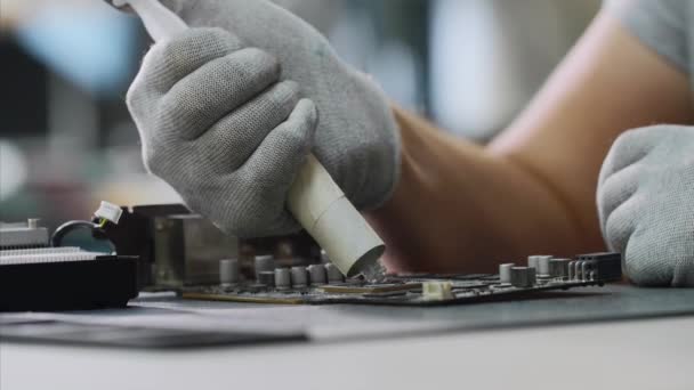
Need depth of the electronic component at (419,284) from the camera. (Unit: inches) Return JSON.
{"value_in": 34.2}
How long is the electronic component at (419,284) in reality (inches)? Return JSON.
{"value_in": 11.0}
